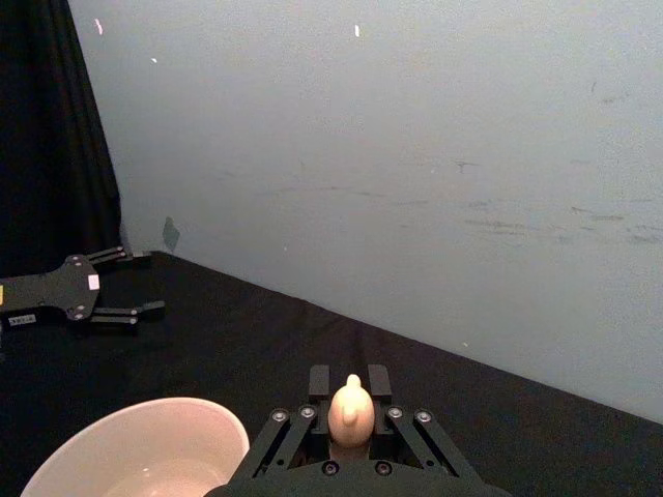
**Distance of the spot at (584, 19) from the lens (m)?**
Approximately 0.320 meters

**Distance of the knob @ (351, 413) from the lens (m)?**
Approximately 0.128 meters

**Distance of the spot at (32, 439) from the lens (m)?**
Approximately 0.368 meters

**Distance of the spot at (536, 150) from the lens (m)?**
Approximately 0.369 meters

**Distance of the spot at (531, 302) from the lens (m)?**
Approximately 0.411 meters

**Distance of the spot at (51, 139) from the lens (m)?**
Approximately 0.883 meters

